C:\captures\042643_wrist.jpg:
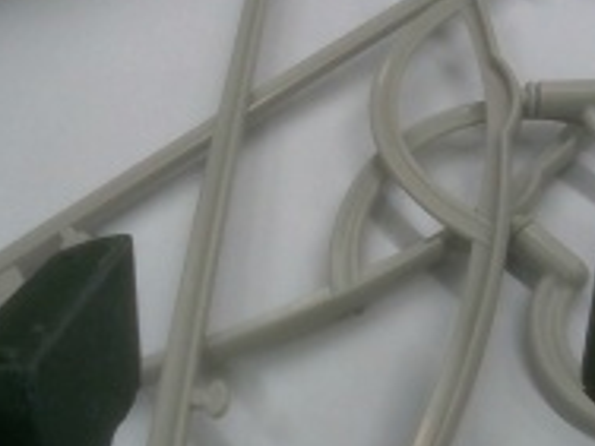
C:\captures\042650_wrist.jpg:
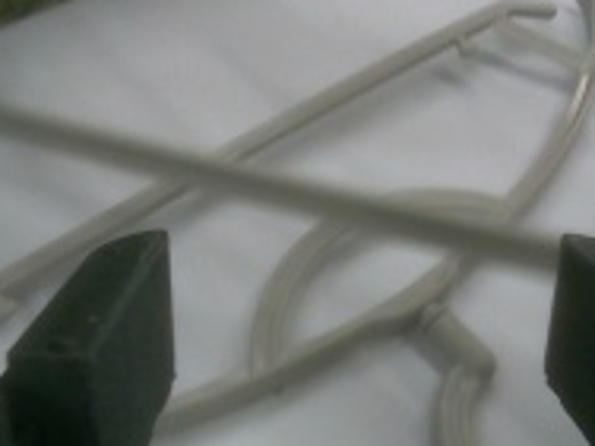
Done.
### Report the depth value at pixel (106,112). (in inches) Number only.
12.7

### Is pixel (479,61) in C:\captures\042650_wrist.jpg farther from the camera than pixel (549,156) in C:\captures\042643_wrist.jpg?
Yes

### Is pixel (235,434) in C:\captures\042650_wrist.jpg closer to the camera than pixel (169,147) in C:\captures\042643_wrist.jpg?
Yes

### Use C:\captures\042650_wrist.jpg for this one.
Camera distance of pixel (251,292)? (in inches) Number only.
10.0

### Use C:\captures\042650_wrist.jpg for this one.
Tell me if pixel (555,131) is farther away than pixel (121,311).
Yes

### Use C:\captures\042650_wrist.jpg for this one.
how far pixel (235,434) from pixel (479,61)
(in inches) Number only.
8.7

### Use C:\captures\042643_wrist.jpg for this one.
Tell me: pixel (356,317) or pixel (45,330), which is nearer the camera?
pixel (45,330)

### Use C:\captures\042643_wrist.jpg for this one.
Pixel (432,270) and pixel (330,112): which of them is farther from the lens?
pixel (330,112)

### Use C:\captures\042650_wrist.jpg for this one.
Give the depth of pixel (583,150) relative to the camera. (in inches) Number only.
11.8

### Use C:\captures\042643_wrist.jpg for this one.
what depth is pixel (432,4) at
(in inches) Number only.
11.8

